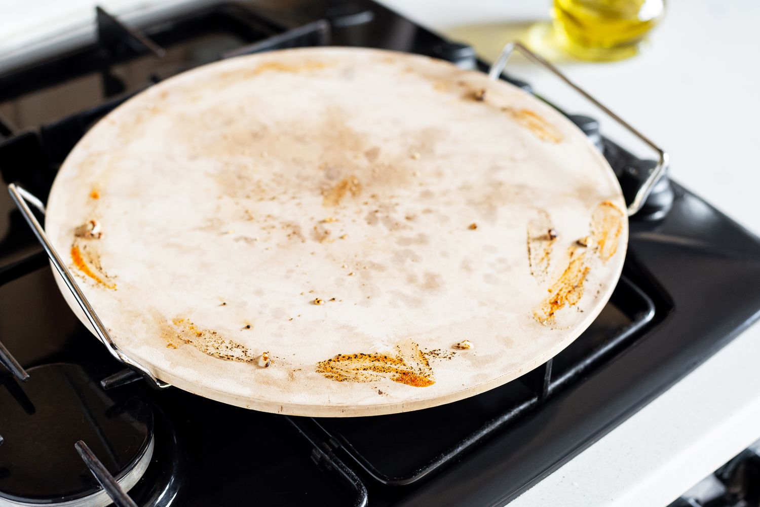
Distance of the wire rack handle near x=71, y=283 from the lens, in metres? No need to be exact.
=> Around 0.56 metres
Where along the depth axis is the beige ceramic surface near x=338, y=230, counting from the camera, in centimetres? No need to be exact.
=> Around 65 centimetres
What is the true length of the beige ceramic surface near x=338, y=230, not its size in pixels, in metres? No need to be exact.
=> Around 0.34 metres
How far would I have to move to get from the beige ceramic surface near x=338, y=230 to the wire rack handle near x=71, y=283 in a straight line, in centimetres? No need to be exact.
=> Around 16 centimetres
